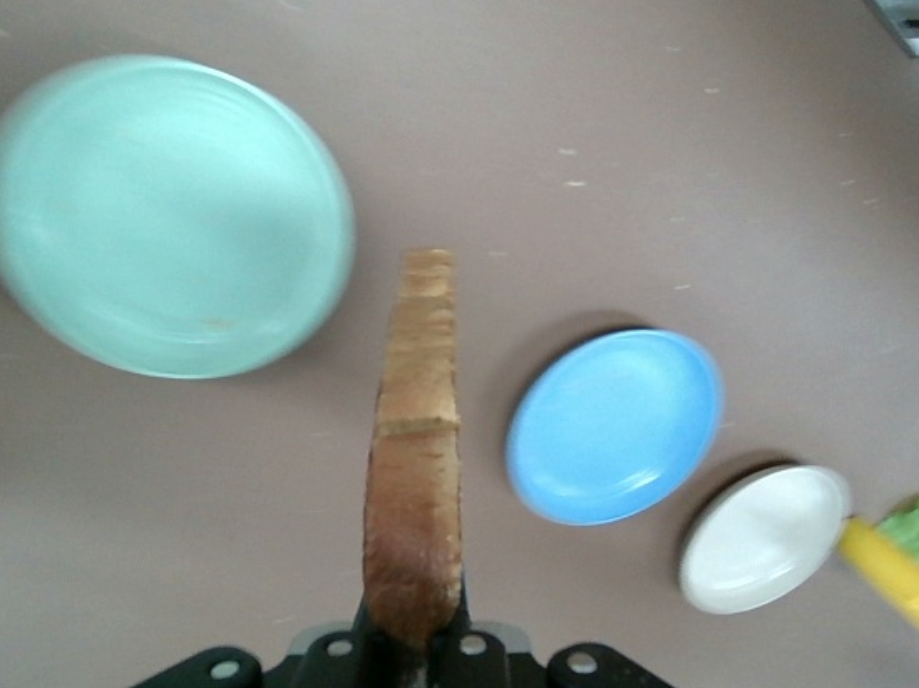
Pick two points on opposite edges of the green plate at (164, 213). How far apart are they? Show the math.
True span ≈ 19.6 cm
Opposite edges: (128, 368), (203, 68)
Span in pixels = sqrt((203 - 128)^2 + (368 - 68)^2) = 309 px
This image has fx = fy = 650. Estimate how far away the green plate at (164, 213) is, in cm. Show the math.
Depth = focal length * true span / span in pixels = 650 * 19.6 / 309 = 41.2 cm
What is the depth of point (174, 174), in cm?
39.8
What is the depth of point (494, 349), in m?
0.521
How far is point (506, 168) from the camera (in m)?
0.461
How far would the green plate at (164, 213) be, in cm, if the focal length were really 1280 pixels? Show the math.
Depth = focal length * true span / span in pixels = 1280 * 19.6 / 309 = 81.2 cm
